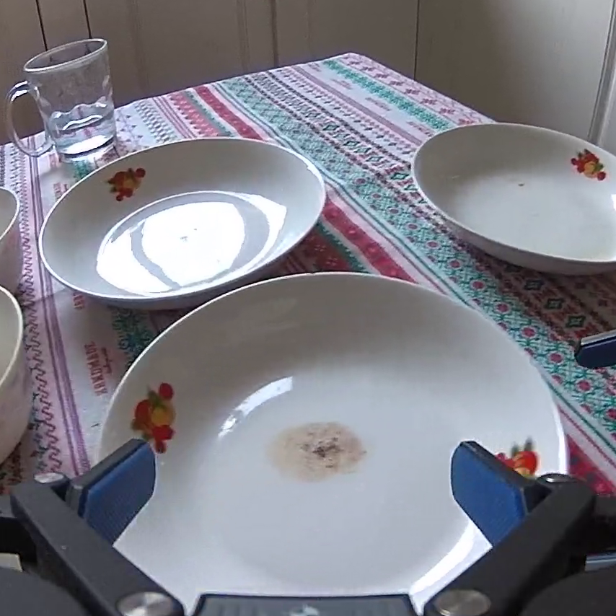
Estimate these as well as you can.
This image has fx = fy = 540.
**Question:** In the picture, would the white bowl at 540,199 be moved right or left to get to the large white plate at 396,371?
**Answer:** Left

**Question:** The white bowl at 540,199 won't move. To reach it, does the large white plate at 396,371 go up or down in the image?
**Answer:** Up

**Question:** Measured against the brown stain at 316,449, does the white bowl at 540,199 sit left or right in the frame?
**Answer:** Right

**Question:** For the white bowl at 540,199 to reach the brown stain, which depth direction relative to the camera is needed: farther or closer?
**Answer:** Closer

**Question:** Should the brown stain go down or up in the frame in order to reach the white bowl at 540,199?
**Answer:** Up

